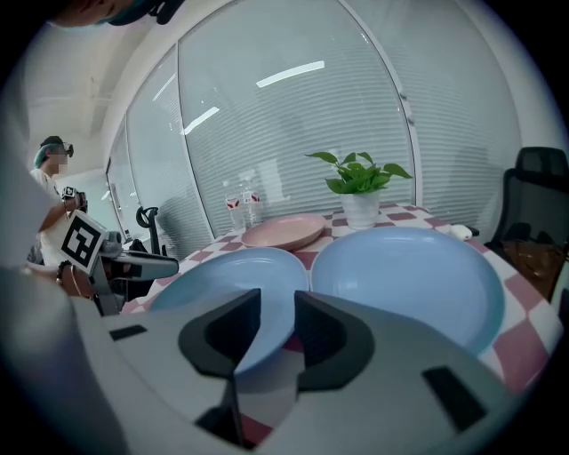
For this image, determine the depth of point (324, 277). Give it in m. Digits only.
0.168

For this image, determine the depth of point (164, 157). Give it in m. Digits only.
0.708

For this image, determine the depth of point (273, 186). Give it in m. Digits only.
0.593

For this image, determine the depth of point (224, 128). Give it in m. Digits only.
0.543

